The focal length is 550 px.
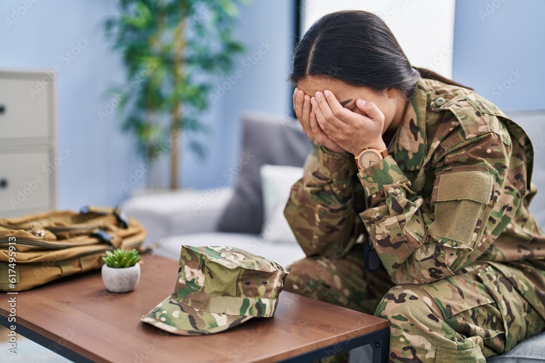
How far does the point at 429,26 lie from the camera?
2.38 metres

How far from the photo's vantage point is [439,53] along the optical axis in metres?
2.31

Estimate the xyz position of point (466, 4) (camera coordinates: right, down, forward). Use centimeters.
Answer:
(71, -65, 204)

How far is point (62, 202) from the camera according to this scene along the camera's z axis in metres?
3.14

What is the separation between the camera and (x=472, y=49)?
6.52ft

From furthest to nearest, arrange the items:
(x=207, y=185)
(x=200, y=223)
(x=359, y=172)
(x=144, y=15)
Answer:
(x=207, y=185) > (x=144, y=15) > (x=200, y=223) > (x=359, y=172)

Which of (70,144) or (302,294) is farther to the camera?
(70,144)

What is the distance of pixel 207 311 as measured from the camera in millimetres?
998

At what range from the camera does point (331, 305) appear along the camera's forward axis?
1.17 meters

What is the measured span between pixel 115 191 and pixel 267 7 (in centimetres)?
143

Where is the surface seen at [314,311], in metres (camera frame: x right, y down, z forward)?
(0.08, 0.26, 1.11)

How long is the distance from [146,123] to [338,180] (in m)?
2.05

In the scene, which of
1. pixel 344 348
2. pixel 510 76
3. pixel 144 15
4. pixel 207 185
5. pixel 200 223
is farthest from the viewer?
pixel 207 185

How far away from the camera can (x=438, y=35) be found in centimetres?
234

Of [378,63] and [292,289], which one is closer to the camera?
[378,63]

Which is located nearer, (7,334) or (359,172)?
(359,172)

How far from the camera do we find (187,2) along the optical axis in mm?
3010

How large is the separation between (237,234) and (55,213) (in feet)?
2.78

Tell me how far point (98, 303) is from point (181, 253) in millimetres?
224

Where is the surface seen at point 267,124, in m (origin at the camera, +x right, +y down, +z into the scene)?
(-0.02, -0.24, 2.31)

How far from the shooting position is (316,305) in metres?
1.16

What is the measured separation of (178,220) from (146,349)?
126 centimetres

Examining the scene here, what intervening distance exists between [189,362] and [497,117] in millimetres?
837
